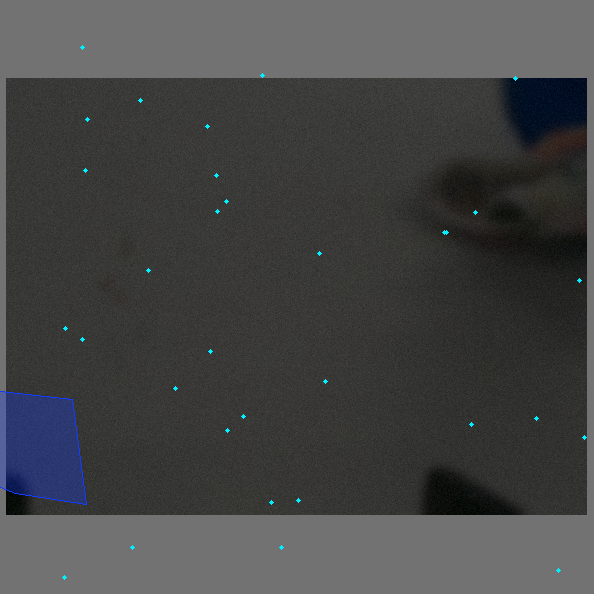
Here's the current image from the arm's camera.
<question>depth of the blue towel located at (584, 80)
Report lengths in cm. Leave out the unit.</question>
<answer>60.0</answer>
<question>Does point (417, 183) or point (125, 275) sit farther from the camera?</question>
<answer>point (417, 183)</answer>
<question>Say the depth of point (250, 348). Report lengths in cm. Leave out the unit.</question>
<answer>43.8</answer>
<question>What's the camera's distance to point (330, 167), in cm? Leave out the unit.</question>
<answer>53.0</answer>
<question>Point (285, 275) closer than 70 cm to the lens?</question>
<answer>yes</answer>
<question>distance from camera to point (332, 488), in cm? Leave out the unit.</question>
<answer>40.1</answer>
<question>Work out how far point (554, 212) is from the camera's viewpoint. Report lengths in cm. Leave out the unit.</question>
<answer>40.6</answer>
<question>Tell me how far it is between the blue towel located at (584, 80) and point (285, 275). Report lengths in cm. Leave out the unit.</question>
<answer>32.6</answer>
